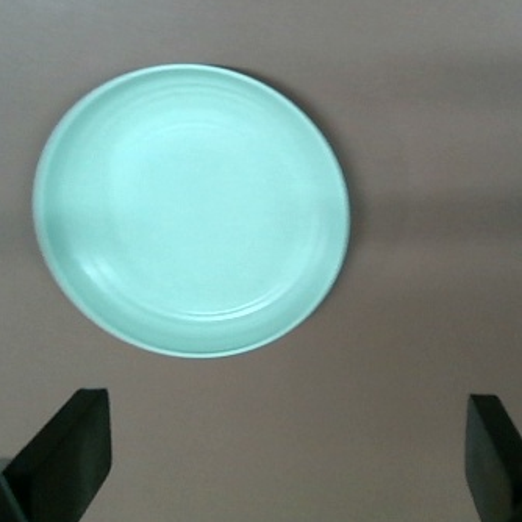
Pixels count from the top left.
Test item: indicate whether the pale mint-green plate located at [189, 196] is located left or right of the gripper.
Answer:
left
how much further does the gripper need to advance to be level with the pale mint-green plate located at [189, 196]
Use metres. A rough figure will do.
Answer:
0.25 metres
